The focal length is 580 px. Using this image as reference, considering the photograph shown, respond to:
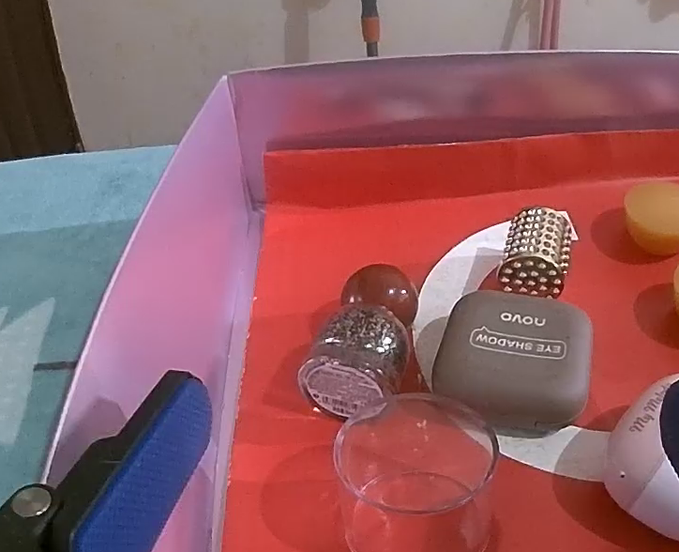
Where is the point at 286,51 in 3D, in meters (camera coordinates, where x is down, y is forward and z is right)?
(-0.452, 1.116, -0.118)

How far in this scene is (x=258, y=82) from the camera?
0.760 ft

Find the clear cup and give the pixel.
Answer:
(417, 498)

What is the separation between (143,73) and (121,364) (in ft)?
3.857

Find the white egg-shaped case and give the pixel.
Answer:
(654,465)

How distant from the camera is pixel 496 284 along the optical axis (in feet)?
0.704

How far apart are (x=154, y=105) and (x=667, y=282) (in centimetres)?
119.0

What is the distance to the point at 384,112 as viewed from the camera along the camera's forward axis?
0.241m

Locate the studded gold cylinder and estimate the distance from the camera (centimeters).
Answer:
(536,253), 19.1 centimeters

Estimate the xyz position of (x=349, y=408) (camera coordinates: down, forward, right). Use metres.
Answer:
(0.040, 0.172, 0.002)

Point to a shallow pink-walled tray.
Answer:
[155,277]

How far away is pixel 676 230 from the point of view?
0.203 m

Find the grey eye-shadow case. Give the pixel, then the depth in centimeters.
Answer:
(513,361), 16.4 centimeters

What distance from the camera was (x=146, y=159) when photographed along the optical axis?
1.058 ft

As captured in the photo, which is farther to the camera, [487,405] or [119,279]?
[487,405]

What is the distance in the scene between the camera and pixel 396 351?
175 mm

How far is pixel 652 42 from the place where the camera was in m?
1.062

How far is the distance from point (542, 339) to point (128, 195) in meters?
0.223

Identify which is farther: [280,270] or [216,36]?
[216,36]

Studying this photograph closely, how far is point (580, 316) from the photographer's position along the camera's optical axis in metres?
0.175

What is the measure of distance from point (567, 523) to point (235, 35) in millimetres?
1136

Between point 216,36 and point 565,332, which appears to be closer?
point 565,332
